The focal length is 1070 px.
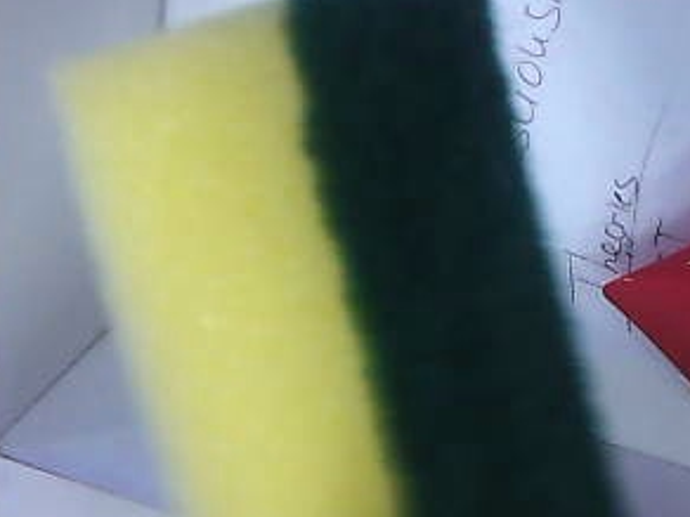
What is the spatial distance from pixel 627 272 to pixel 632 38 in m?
0.05

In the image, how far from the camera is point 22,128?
21.6cm

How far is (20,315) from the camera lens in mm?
239

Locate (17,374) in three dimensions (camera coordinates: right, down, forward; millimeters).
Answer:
(-71, 25, 245)

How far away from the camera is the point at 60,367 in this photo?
261 millimetres

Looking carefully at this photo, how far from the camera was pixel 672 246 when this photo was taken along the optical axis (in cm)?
22.1

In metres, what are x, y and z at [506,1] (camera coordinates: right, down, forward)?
(0.033, -0.052, 0.214)

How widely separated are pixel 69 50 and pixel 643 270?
0.13m

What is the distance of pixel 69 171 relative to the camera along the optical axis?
0.775 ft

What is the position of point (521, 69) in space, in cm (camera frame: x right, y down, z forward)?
(3.6, -3.9, 21.8)

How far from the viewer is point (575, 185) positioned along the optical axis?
223 millimetres

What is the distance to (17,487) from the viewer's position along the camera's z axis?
0.793 ft

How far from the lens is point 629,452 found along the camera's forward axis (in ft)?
0.83

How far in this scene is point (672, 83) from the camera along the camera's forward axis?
0.673 feet

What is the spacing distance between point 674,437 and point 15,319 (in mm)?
150
